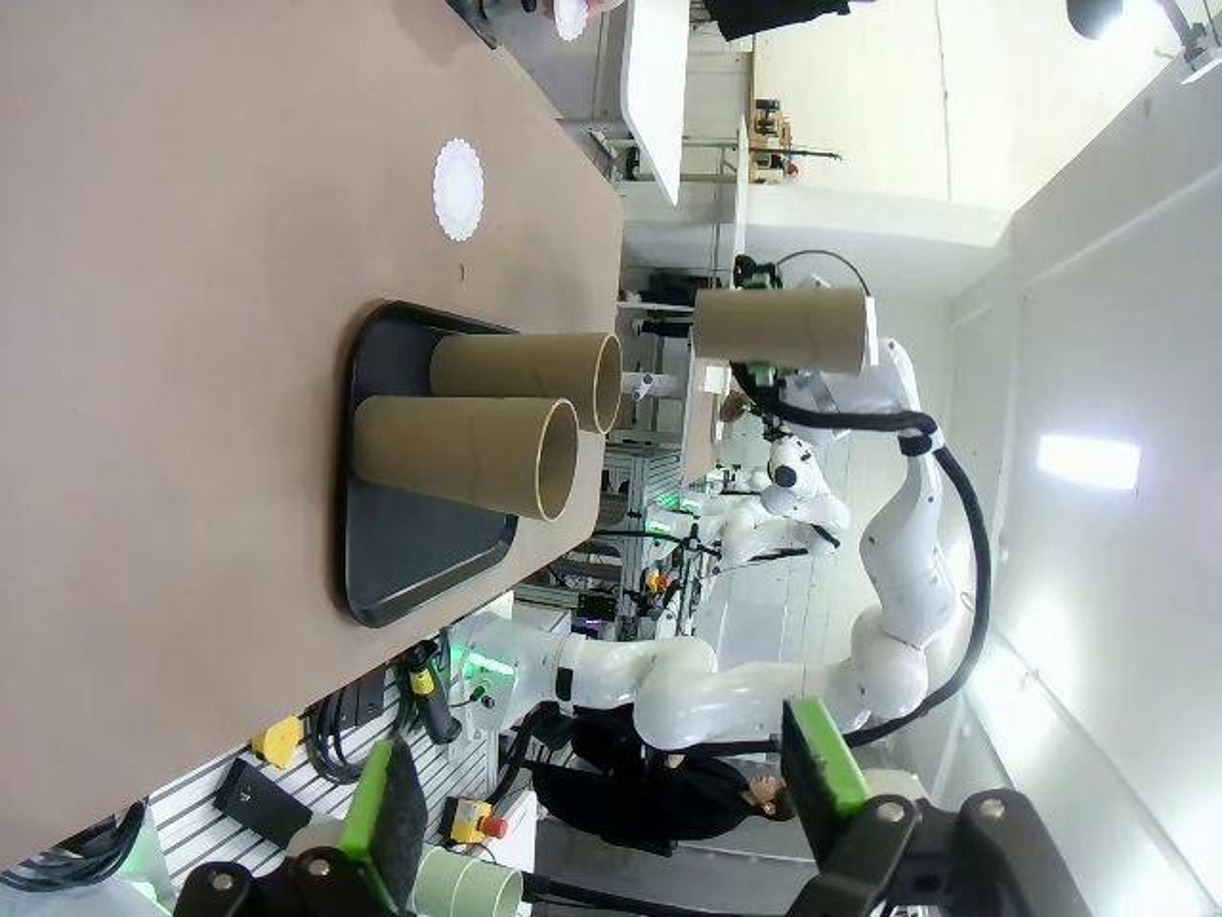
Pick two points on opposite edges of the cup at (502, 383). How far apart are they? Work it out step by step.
True size: about 16.1 cm
Endpoints: (432, 383), (619, 383)
Apparent size = 619 - 432 = 187 px
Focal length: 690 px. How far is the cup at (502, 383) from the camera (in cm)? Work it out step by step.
Distance from the camera = focal length * true size / apparent size = 690 * 16.1 / 187 = 59.4 cm
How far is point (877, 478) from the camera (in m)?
4.58
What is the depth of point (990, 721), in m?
2.98
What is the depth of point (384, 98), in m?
0.47
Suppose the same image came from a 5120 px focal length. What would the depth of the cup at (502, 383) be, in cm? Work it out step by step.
Distance from the camera = focal length * true size / apparent size = 5120 * 16.1 / 187 = 440.8 cm
